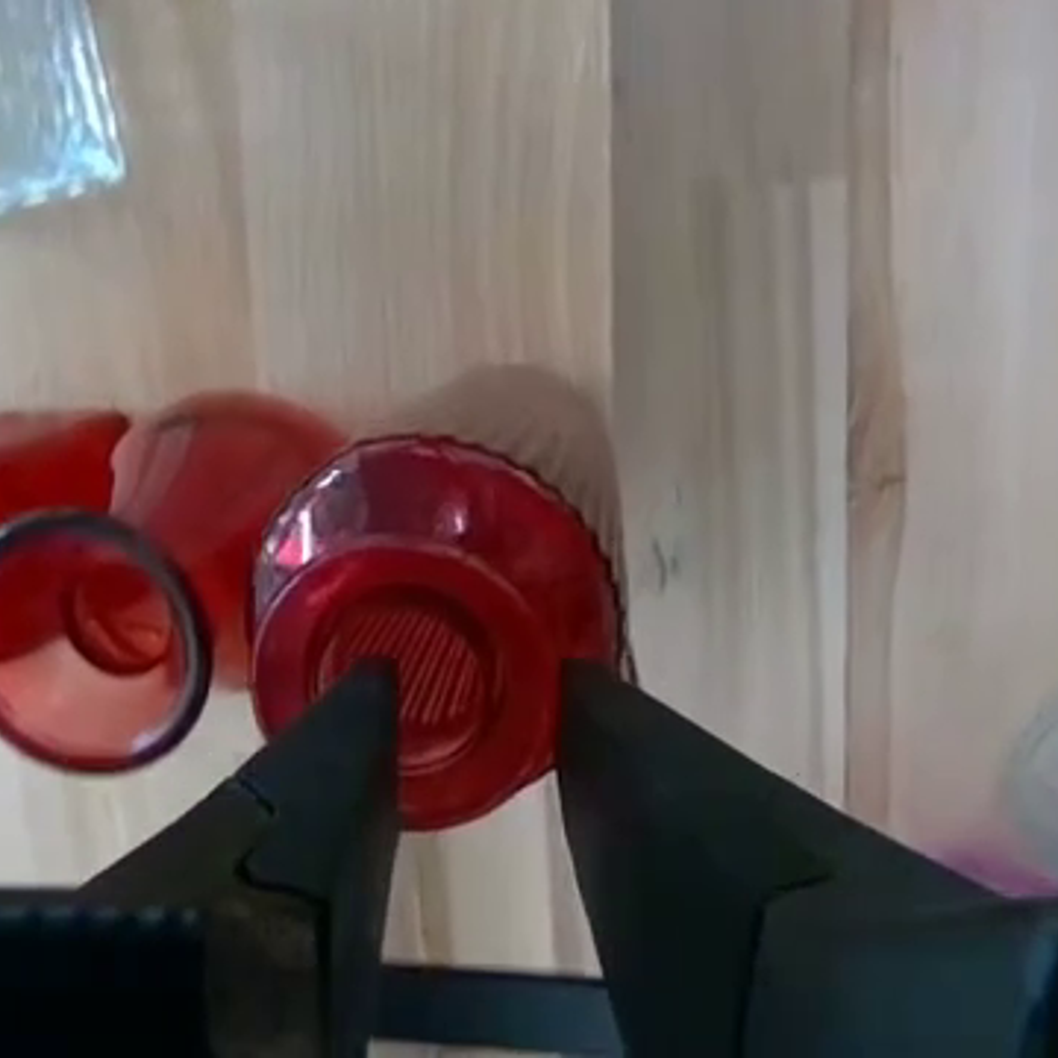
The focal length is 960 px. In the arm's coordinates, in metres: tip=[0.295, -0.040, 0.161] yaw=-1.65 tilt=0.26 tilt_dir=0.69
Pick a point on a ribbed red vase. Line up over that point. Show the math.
Ribbed red vase: at (439, 553)
Spot straight below the gripper: (494, 691)
Offset right in the picture ≈ -0.006 m
Offset up in the picture ≈ 0.017 m
Picture right, in the arm's axes = (cos(yaw), sin(yaw)) = (cos(-1.65), sin(-1.65)) = (-0.079, -0.997)
Picture up, in the arm's axes = (-sin(yaw), cos(yaw)) = (0.997, -0.079)
Move = offset right * picture right + offset up * picture up = -0.006 * (-0.079, -0.997) + 0.017 * (0.997, -0.079) = (0.017, 0.005) m
Target = tip + move = (0.295, -0.040) + (0.017, 0.005) = (0.312, -0.035) m
Length of the move = sqrt(0.017^2 + 0.005^2) = 0.018 m
Lined up to begin with (within 0.02 m)? 0.018 < 0.02, so yes
